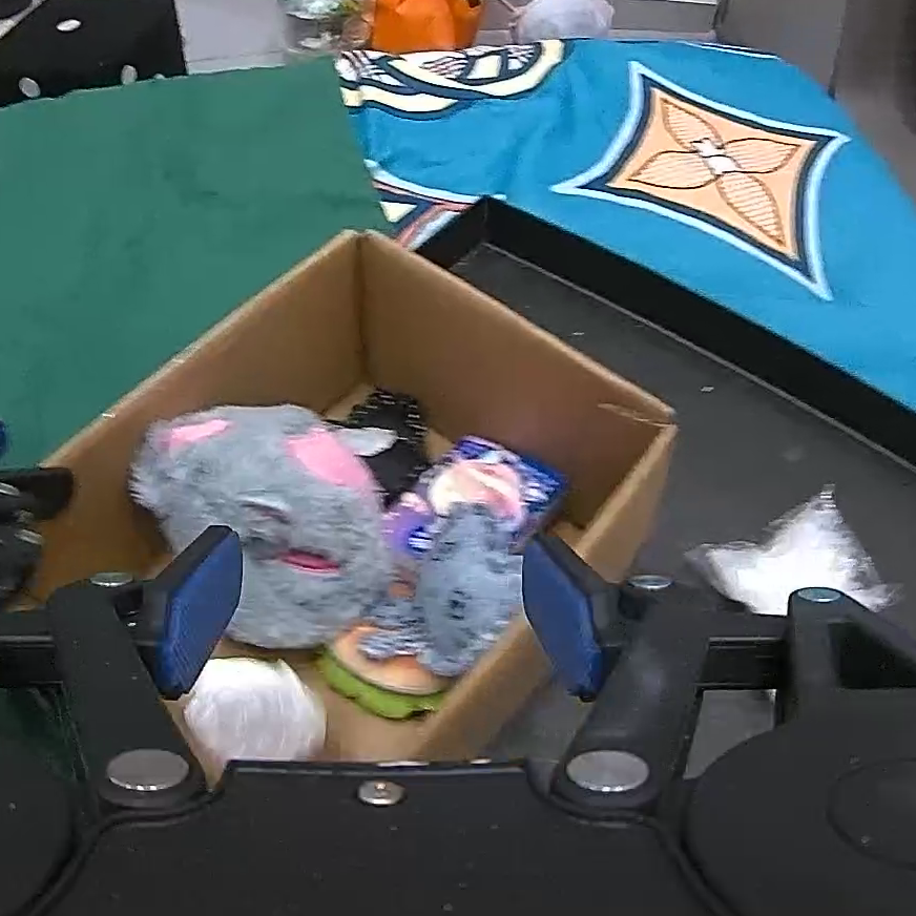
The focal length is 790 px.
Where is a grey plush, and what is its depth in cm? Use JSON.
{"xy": [269, 504], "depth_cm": 24.0}
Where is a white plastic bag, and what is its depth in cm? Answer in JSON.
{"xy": [794, 557], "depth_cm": 28.8}
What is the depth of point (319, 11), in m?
1.258
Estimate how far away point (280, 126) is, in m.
0.526
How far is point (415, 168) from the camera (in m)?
0.493
